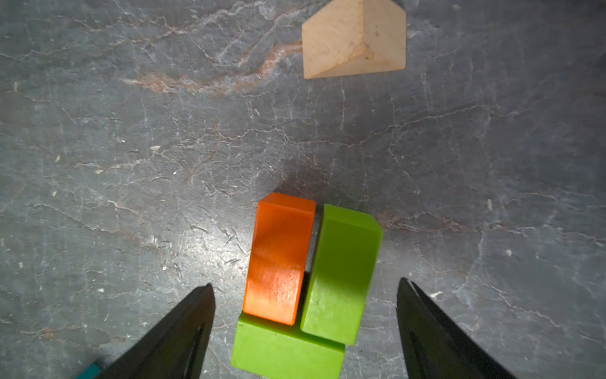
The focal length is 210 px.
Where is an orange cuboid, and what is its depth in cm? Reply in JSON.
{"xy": [278, 259], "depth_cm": 10.3}
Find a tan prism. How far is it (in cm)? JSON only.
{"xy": [354, 40], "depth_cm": 10.0}
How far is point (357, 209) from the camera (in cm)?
13.6
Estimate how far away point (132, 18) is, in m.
0.14
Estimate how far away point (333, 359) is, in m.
0.10
